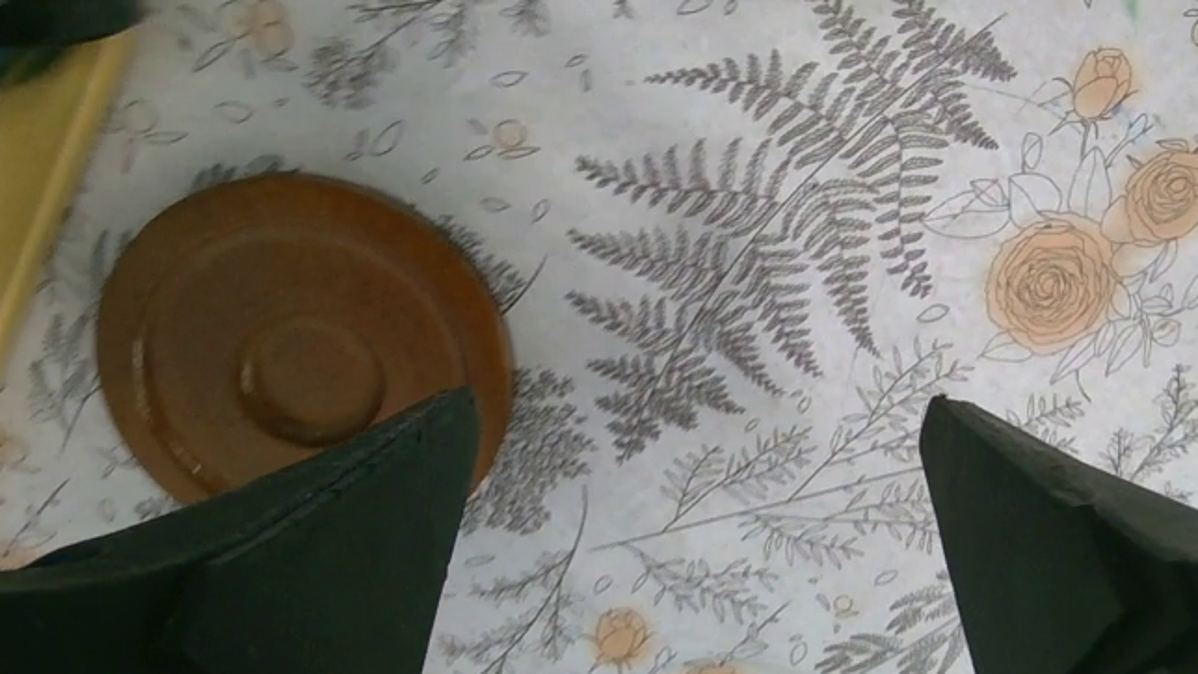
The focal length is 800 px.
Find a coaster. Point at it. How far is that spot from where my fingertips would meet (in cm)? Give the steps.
Where the fingertips would meet: pixel (700, 420), depth ~ 14.9 cm
Coaster: pixel (300, 311), depth ~ 21.4 cm
Forward = object depth - fingertip depth = 21.4 - 14.9 = 6.5 cm
Right of the fingertips ~ -10.9 cm
Down from the fingertips ~ -2.1 cm
Total distance = sqrt(forward**2 + right**2 + down**2) = sqrt(6.5**2 + (-10.9)**2 + (-2.1)**2) = 12.9 cm
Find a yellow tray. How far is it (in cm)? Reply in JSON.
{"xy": [4, 142], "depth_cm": 20.1}
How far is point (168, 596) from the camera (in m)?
0.07
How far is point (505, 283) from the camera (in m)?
0.22
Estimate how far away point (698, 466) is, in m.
0.24
